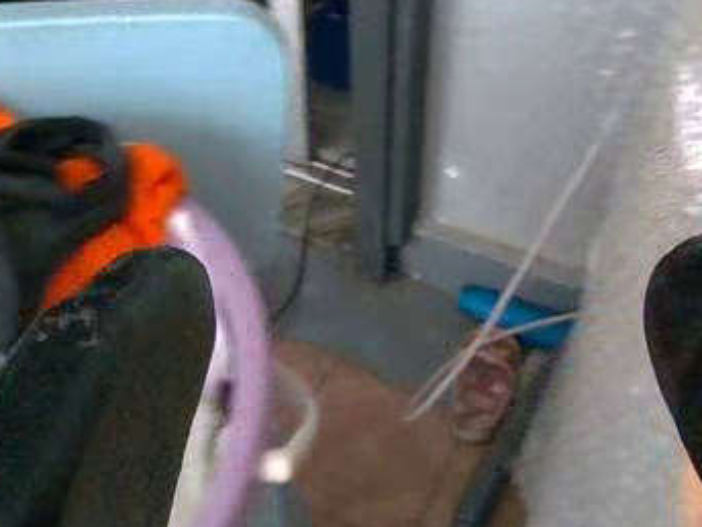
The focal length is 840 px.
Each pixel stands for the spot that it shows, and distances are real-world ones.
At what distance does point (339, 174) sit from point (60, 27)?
77.3cm

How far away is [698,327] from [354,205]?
967mm

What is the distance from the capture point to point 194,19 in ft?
1.418

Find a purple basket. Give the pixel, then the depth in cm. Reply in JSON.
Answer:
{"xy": [233, 434], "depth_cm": 32.4}

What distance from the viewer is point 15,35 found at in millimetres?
422

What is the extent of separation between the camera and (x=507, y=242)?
3.326 feet

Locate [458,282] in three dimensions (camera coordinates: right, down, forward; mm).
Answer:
(136, 25, 1063)

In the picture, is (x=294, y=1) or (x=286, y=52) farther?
(x=294, y=1)

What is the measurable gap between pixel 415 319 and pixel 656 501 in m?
0.735

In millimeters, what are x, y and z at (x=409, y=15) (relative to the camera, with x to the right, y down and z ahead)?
(60, -261, 865)

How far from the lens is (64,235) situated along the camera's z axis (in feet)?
1.176

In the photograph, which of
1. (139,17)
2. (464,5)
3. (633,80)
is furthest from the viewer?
(464,5)

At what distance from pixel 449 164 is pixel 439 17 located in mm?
179

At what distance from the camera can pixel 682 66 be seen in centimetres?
24.4

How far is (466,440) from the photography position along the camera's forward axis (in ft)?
3.139

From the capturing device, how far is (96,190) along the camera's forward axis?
38.1 cm

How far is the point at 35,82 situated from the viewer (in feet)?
1.430

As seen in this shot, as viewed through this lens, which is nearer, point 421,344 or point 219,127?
point 219,127
